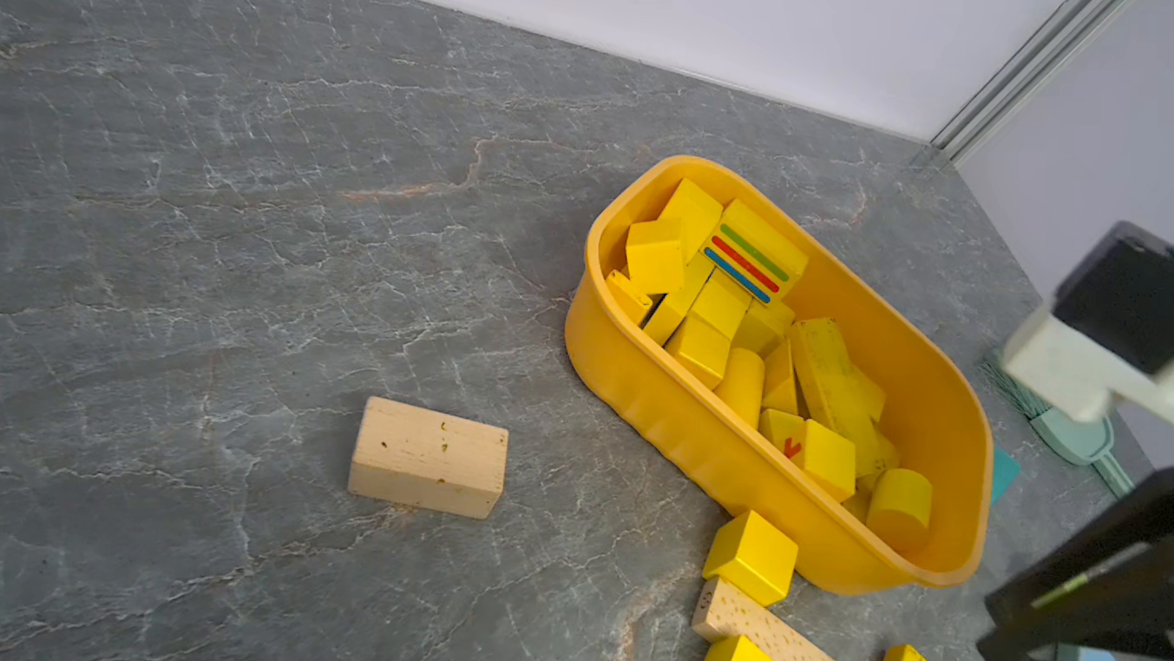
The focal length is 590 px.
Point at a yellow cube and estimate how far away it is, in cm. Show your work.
Location: (750, 556)
Opposite edges: (740, 589), (771, 523)
Size in the image = √((771 − 740)² + (589 − 523)²) = 73 px
Physical size ≈ 3.4 cm
Distance from the camera = focal length × physical size / size in the image = 590 × 3.4 / 73 = 27.5 cm
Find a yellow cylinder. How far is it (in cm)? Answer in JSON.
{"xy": [744, 367], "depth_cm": 33.9}
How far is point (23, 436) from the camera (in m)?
0.211
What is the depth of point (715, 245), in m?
0.352
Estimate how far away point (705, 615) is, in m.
0.272
